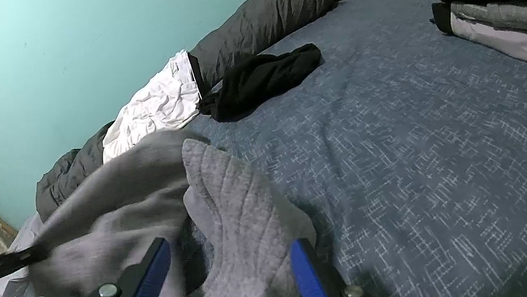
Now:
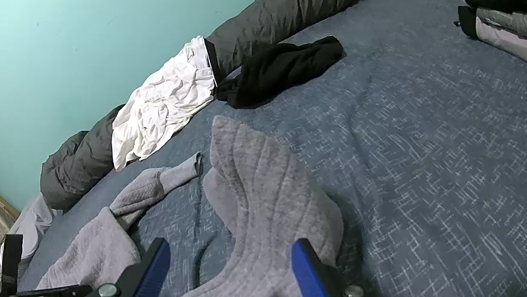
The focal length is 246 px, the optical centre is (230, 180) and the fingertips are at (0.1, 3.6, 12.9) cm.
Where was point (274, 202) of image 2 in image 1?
[238, 217]
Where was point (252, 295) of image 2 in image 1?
out of view
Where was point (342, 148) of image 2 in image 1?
[316, 158]
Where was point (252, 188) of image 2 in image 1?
[220, 205]
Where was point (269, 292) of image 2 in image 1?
out of view
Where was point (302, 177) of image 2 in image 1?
[265, 192]
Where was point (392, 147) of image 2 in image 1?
[363, 154]
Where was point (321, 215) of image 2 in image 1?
[283, 227]
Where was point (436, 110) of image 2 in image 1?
[409, 112]
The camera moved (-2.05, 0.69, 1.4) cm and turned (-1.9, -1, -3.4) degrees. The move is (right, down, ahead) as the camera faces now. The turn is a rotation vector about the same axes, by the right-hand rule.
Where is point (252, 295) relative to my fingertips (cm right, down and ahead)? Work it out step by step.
Match in image 1: out of view, so can't triangulate
Estimated depth ~ 17.2 cm
Right of the camera ~ 1.7 cm
Down from the camera ~ 8.8 cm
Offset = (right, down, depth) - fingertips = (1.7, 8.8, 17.2) - (0.1, 3.6, 12.9) = (1.6, 5.2, 4.3) cm
Would the fingertips close on that exact spot? no
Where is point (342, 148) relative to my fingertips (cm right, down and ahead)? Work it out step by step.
Match in image 1: (316, 158)
Lens distortion: too large to triangulate
Estimated depth ~ 24.9 cm
Right of the camera ~ 12.3 cm
Down from the camera ~ -3.5 cm
Offset = (right, down, depth) - fingertips = (12.3, -3.5, 24.9) - (0.1, 3.6, 12.9) = (12.2, -7.1, 12.0) cm
Would the fingertips close on that exact spot? no
